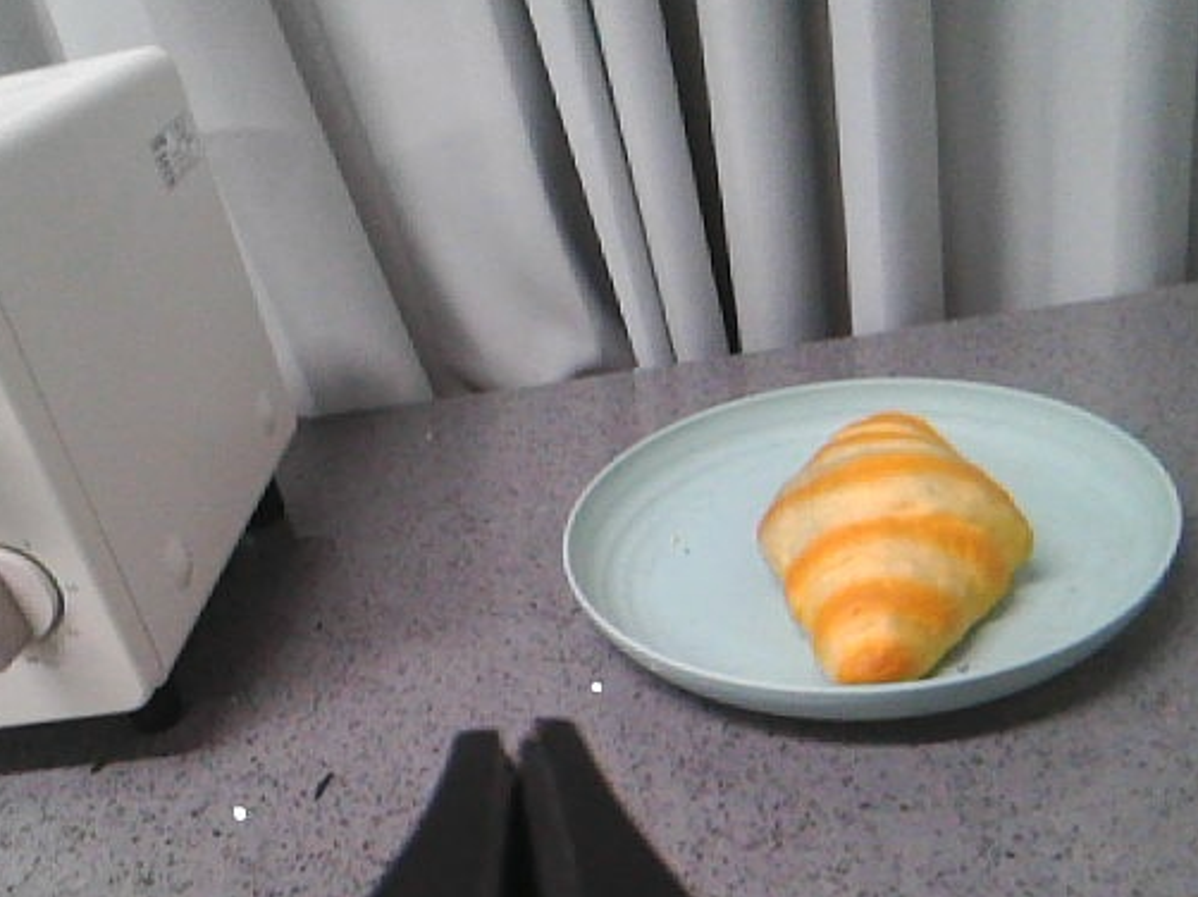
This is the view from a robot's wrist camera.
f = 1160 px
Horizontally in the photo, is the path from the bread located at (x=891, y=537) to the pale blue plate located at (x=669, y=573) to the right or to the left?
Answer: left
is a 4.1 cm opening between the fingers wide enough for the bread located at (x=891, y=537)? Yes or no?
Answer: No
